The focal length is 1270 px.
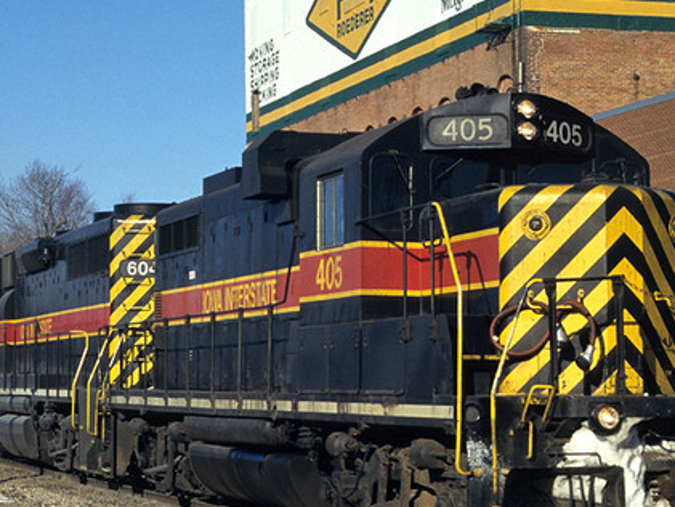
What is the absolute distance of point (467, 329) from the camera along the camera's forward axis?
29.1 ft

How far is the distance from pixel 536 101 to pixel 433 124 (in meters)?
0.78

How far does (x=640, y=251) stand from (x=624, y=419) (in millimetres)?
1497

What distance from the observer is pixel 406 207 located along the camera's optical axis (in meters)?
9.69

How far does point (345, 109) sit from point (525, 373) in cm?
2922

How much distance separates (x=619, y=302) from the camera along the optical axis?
866 centimetres

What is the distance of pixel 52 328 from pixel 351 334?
34.7 ft

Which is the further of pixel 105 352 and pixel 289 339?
pixel 105 352

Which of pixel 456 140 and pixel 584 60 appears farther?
pixel 584 60

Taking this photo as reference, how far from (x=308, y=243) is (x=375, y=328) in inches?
60.0

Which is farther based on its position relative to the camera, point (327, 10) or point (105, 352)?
point (327, 10)

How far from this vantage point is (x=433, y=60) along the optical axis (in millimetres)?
33122

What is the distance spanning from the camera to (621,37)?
30.7m

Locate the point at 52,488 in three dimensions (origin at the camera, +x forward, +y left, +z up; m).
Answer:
(16.63, 3.73, -3.07)

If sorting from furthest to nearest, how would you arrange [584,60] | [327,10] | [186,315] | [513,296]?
[327,10] > [584,60] > [186,315] > [513,296]

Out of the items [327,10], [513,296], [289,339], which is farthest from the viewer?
[327,10]

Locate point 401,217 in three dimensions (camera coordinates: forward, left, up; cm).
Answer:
(1000, -50, 28)

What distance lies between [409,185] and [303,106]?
101 ft

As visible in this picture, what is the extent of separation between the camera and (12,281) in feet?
73.2

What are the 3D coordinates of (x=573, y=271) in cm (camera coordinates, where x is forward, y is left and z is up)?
(918, -167, -13)

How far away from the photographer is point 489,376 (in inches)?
353

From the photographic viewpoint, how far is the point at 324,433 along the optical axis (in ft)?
36.6

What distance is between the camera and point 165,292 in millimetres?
15479
